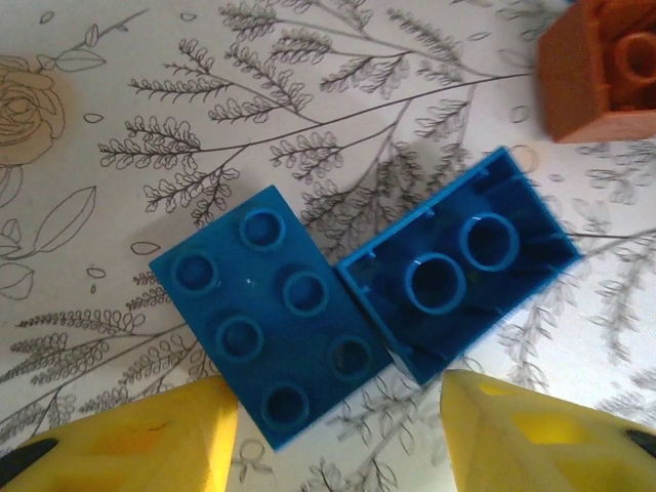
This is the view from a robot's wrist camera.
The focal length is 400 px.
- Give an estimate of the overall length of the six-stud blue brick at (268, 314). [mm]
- Roughly 46 mm at its longest.
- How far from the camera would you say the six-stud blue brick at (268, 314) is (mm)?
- The camera is 84 mm from the six-stud blue brick at (268, 314).
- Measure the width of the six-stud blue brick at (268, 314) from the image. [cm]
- My estimate is 3.1 cm.
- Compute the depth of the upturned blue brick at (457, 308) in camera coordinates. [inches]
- 3.7 in from the camera.
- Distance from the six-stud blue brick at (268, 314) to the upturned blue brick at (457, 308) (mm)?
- They're about 44 mm apart.
